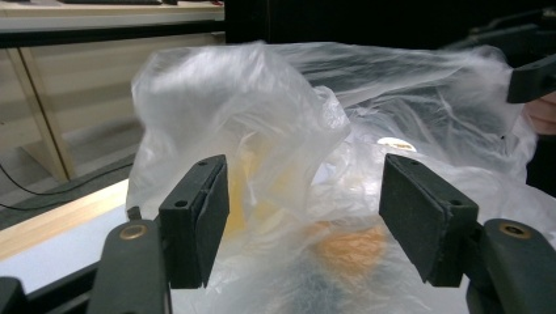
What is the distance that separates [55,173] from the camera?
1337 mm

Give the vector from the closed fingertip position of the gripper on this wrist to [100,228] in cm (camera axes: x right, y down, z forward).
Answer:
(-21.4, 7.4, 21.1)

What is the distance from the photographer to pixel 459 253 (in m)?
0.067

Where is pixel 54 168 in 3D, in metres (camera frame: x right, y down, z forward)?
(-1.040, 0.050, 1.311)

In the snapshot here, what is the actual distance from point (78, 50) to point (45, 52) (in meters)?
0.111

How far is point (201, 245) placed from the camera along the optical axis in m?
0.072

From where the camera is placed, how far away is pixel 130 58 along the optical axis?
1328 millimetres

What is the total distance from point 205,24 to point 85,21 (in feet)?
1.733

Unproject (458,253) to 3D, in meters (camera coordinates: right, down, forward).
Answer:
(0.043, 0.023, 0.067)

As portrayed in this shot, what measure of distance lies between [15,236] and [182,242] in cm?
37.6

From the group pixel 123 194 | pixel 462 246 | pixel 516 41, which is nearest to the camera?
pixel 462 246

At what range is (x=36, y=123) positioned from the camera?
3.827 ft

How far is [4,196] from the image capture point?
47.13 inches

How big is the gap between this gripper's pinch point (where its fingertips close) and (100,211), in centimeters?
34.8

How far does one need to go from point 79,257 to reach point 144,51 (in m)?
1.314

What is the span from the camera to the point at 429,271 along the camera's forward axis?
7.1 centimetres

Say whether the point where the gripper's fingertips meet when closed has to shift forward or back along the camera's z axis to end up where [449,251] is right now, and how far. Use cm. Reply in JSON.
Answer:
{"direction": "back", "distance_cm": 4.6}

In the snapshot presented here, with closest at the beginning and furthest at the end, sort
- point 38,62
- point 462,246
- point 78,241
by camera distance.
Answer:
1. point 462,246
2. point 78,241
3. point 38,62

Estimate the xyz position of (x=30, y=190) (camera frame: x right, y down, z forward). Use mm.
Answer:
(-1109, 149, 1265)

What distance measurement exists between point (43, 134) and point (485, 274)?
1553 mm

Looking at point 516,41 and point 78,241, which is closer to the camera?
point 516,41

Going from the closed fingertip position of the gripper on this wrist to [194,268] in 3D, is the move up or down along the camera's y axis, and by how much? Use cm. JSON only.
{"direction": "down", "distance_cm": 2.0}

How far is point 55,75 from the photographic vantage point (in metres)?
1.146

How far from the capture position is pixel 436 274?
69 millimetres

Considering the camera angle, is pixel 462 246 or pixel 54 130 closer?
pixel 462 246

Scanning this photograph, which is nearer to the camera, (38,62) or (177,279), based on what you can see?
(177,279)

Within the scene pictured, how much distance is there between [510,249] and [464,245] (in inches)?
0.43
